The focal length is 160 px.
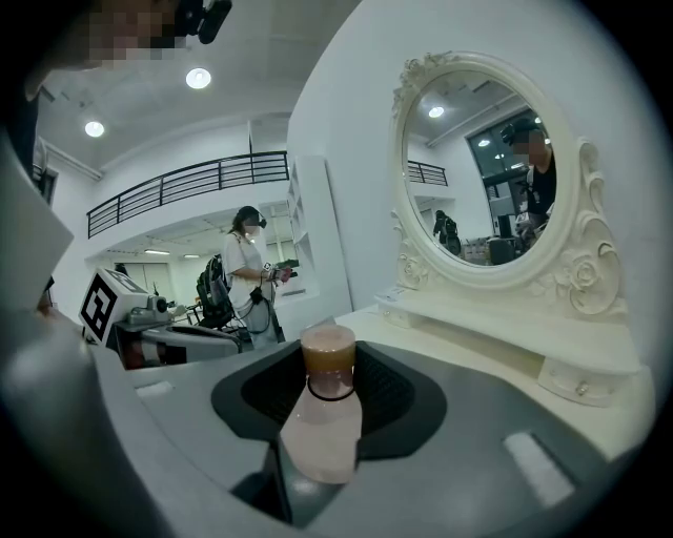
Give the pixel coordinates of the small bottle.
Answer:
[325,415]

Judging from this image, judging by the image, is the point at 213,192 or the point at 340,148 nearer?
the point at 340,148

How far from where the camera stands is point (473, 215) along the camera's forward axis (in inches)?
13.58

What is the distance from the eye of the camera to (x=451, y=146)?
33.3cm

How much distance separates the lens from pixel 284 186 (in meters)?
3.023

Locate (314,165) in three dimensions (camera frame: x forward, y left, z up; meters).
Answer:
(1.176, 0.164, 0.830)

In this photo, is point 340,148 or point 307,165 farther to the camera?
point 307,165

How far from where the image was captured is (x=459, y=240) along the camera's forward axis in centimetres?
40.0

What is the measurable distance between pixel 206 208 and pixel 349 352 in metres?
3.770

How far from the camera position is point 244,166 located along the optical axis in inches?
112.70

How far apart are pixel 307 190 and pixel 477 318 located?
4.124 ft

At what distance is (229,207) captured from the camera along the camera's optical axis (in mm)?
2723

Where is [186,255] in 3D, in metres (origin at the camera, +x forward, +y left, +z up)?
(3.561, 4.220, 0.298)

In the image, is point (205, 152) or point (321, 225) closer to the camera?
point (321, 225)

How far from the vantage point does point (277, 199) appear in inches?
117.57

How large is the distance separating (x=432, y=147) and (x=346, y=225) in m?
0.770

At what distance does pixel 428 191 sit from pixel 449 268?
10.22 inches

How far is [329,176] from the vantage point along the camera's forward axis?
1.205 meters
